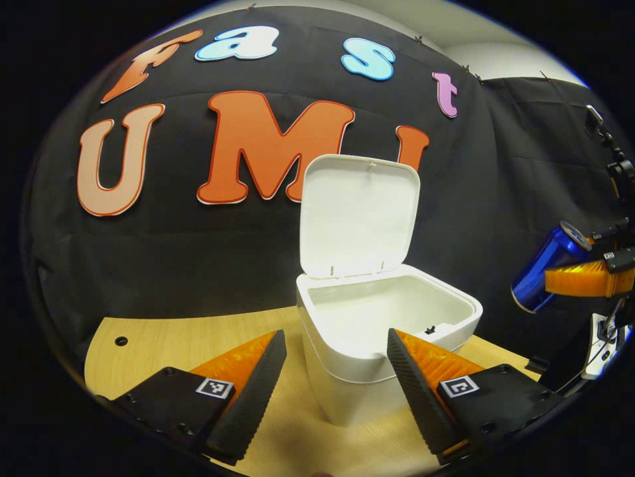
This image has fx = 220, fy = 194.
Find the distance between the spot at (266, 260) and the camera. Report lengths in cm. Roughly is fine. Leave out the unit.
57
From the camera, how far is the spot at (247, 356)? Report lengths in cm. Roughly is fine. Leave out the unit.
10
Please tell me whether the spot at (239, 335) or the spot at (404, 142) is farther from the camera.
spot at (404, 142)
